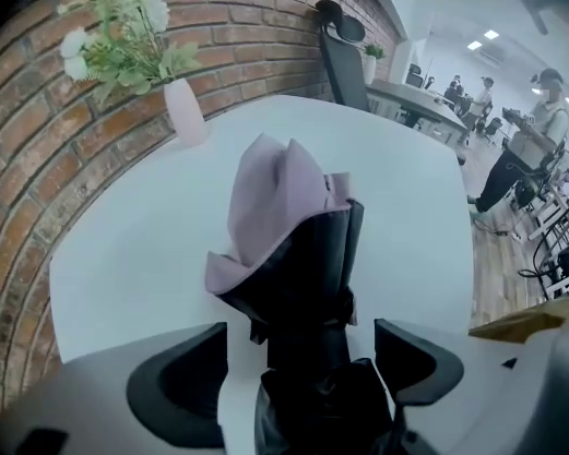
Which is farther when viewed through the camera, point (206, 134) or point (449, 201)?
point (206, 134)

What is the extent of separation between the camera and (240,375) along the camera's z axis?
90mm

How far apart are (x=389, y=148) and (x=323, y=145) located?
13.0cm

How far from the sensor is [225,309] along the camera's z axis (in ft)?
0.402

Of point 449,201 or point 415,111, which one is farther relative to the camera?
point 415,111

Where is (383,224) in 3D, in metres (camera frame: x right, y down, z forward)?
(0.107, -0.005, 0.160)

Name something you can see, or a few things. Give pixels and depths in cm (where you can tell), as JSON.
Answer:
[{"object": "office chair", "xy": [340, 55]}, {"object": "umbrella", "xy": [288, 224]}, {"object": "brick wall", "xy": [31, 169]}, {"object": "pale vase", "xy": [182, 109], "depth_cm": 26.1}]

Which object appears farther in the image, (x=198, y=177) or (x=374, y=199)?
(x=198, y=177)

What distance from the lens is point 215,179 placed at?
0.765ft

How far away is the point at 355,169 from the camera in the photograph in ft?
0.732

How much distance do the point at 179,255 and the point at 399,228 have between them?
0.236 meters

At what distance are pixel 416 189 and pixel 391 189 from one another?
45 millimetres

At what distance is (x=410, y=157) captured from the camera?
248mm

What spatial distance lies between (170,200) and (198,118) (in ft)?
0.659

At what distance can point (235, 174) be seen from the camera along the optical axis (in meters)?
0.236

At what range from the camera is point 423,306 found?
102 millimetres

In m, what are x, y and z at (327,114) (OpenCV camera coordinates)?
(0.106, -0.305, 0.388)

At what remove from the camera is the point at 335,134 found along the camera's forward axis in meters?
0.302
